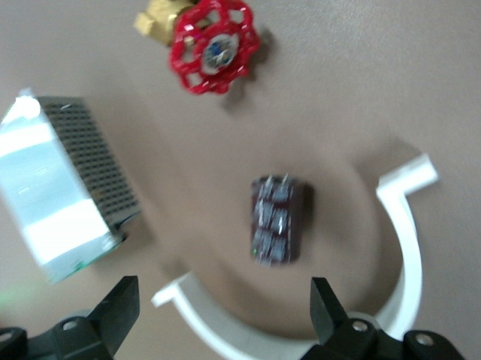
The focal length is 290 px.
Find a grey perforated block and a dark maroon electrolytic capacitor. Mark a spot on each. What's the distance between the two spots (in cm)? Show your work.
Grey perforated block: at (68, 188), depth ≈ 20.9 cm
Dark maroon electrolytic capacitor: at (274, 219), depth ≈ 15.9 cm
Difference in the image plane ≈ 14.4 cm
Depth difference = 20.9 - 15.9 = 5.0 cm
Distance = sqrt(difference in the image plane^2 + depth difference^2) = sqrt(14.4^2 + 5.0^2) = 15.2 cm
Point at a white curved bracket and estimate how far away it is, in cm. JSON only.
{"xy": [411, 259], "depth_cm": 13.5}
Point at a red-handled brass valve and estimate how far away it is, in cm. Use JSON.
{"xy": [214, 45], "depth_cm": 14.1}
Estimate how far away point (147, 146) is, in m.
0.219
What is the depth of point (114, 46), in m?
0.211
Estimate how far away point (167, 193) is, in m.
0.221
